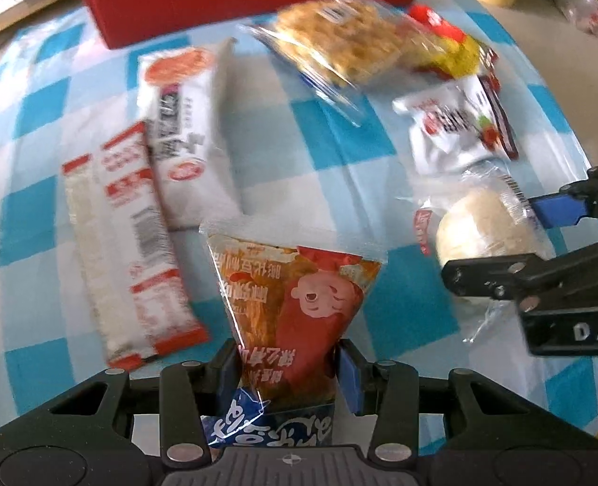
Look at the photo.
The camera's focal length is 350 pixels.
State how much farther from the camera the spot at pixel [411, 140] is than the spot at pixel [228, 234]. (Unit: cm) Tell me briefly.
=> Roughly 6.9 centimeters farther from the camera.
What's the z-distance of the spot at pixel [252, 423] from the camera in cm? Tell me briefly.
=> I'd estimate 12.2 centimeters.
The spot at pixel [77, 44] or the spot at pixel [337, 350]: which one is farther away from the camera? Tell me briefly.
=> It's the spot at pixel [77, 44].
